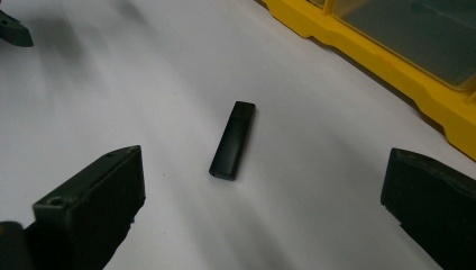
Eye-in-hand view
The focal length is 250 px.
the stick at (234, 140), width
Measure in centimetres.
around 1.7 cm
